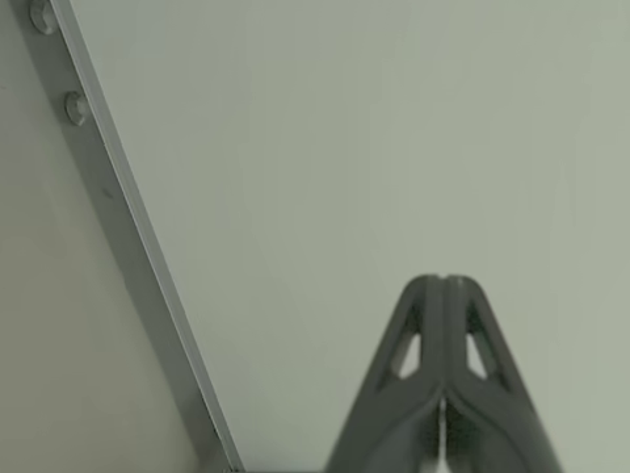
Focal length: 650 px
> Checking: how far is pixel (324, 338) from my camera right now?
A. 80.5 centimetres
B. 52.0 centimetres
A.
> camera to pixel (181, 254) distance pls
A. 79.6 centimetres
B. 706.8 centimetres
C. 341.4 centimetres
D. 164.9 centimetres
A.
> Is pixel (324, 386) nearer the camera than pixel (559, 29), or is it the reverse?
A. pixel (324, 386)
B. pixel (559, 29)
B.
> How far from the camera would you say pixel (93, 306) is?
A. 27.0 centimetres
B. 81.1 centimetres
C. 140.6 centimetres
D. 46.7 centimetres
B.
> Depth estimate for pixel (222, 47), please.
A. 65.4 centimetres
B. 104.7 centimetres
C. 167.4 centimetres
A.
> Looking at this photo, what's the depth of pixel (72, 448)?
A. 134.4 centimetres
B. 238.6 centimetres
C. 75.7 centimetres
C.
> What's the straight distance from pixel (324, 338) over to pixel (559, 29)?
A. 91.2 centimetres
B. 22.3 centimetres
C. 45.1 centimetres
C.
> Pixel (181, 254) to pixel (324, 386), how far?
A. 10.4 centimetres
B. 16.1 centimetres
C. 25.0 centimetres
C.
